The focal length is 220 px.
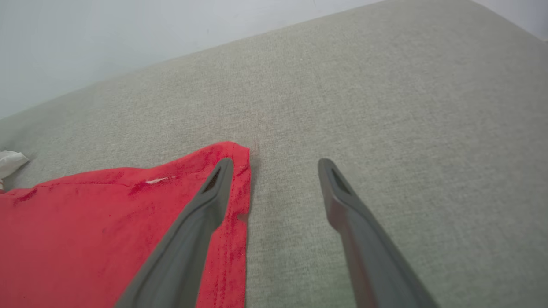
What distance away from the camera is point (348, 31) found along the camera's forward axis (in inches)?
10.33

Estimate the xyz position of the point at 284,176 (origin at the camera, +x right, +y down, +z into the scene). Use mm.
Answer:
(8, 17, 162)

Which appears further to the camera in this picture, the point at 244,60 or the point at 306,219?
the point at 244,60

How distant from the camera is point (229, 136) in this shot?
0.638ft

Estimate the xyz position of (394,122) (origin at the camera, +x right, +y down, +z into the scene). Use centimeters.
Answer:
(9.6, -2.5, 17.1)

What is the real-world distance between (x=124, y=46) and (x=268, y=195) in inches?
20.80

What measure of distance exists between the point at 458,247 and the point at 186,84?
29.7 cm

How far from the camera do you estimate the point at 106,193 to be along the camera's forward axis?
7.33 inches

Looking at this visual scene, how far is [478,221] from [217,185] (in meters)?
0.150

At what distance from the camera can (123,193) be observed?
0.182m

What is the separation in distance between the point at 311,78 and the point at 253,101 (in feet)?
0.210

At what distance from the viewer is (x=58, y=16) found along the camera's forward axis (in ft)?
1.330

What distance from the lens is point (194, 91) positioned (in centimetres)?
25.3

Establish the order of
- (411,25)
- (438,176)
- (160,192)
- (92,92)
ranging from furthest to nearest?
(92,92)
(411,25)
(160,192)
(438,176)

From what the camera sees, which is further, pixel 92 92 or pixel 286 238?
pixel 92 92

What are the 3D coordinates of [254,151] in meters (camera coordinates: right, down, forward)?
(-0.016, -0.003, 0.181)

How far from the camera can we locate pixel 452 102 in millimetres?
171

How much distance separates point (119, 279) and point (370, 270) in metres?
0.164

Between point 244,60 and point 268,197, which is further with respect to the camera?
point 244,60

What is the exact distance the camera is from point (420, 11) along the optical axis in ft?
0.859

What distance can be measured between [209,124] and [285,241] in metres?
0.134

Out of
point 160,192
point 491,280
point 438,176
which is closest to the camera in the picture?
point 491,280

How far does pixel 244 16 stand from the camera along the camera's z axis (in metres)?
0.445
